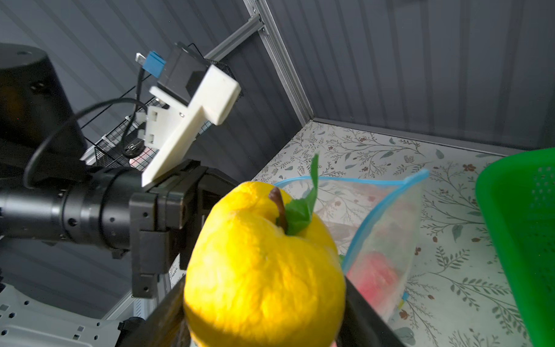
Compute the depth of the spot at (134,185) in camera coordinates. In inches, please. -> 5.4 in
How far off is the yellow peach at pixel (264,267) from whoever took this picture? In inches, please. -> 2.6 in
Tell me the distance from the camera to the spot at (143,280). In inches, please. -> 4.8 in
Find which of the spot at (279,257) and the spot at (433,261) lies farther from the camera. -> the spot at (433,261)
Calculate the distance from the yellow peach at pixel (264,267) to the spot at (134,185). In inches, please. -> 4.8 in
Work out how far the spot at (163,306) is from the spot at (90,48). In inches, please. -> 25.1 in
